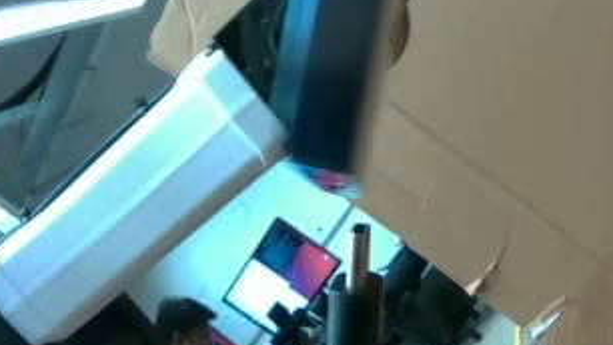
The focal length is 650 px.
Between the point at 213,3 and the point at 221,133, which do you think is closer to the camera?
the point at 221,133

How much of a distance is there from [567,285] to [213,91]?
2.475 ft

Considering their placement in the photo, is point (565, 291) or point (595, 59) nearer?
point (595, 59)

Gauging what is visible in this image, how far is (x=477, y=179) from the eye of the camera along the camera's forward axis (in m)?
0.880

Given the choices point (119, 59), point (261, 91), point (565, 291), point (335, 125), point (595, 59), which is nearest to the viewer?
point (335, 125)

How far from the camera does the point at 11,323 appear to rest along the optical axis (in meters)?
0.342

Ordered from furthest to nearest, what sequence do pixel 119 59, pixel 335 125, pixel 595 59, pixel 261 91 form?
1. pixel 119 59
2. pixel 595 59
3. pixel 261 91
4. pixel 335 125

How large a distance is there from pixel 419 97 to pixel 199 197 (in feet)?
1.990

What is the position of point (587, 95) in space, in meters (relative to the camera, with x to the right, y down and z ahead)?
(0.362, -0.099, 0.801)

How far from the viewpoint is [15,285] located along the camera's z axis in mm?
340

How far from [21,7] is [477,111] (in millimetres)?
3277

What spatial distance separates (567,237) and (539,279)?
0.076 meters

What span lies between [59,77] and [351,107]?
5043mm

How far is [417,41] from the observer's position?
2.768 feet

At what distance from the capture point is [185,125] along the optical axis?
0.974ft

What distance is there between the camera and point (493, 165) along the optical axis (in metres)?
0.867

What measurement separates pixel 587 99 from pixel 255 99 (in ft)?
2.134

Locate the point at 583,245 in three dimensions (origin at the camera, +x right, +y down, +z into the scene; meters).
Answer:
(0.382, 0.101, 0.863)

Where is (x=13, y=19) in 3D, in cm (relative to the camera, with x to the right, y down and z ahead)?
(-152.5, -80.5, 352.8)

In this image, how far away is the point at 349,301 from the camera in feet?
0.302

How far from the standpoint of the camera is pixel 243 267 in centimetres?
438.3

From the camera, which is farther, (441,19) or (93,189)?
(441,19)

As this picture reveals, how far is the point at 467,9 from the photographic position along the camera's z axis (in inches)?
31.91
